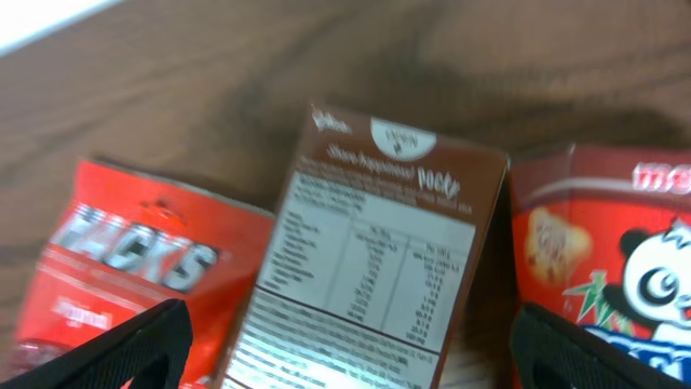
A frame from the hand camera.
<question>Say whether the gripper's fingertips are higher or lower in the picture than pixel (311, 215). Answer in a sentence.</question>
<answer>In the picture, the gripper's fingertips appear lower than pixel (311, 215).</answer>
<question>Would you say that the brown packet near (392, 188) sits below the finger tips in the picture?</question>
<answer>No.</answer>
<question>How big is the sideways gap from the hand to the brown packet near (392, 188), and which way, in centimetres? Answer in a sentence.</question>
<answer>The side-to-side move that centers the gripper on the brown packet near (392, 188) is 1.7 centimetres right.</answer>
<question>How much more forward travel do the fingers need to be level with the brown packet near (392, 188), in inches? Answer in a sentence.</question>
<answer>For the fingertips to be even with the brown packet near (392, 188), the arm must advance 2.0 inches.</answer>
